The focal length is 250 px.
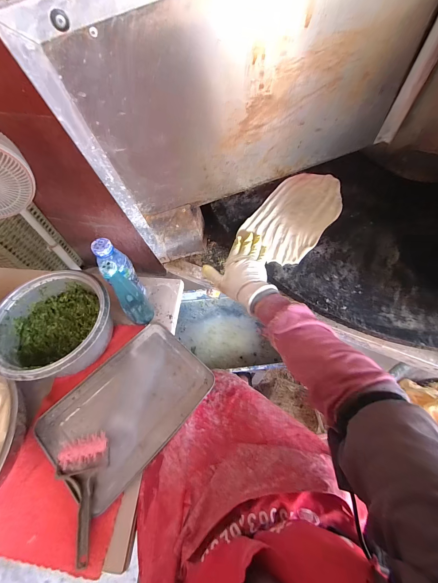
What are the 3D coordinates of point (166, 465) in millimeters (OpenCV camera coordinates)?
(-100, 332, 473)

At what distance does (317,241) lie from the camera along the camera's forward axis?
1.780ft

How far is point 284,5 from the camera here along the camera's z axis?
0.877 ft

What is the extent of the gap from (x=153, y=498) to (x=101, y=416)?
0.205m

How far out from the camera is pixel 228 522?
14.36 inches

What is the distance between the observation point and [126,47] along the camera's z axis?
253 mm

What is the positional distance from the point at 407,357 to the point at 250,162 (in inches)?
20.20

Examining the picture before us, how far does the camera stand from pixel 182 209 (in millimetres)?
484

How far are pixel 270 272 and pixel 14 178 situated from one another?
0.827 meters

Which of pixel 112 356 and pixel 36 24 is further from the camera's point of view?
pixel 112 356

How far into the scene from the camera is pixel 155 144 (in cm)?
35.3

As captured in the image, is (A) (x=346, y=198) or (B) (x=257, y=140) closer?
(B) (x=257, y=140)

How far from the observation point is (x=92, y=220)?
4.254 ft

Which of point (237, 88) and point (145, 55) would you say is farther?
point (237, 88)

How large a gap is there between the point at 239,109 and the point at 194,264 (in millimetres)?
357

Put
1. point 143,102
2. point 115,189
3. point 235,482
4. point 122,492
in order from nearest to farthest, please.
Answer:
point 143,102 < point 115,189 < point 235,482 < point 122,492

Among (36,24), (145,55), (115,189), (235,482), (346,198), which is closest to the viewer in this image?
(36,24)

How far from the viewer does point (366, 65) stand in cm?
35.6

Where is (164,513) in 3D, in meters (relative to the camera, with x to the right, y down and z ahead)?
(-0.093, 0.380, 0.422)

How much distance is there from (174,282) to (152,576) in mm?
582

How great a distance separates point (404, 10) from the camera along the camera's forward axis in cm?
31.5

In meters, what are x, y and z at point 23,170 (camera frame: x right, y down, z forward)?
(-0.602, -0.372, 0.767)

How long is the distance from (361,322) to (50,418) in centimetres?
68.3
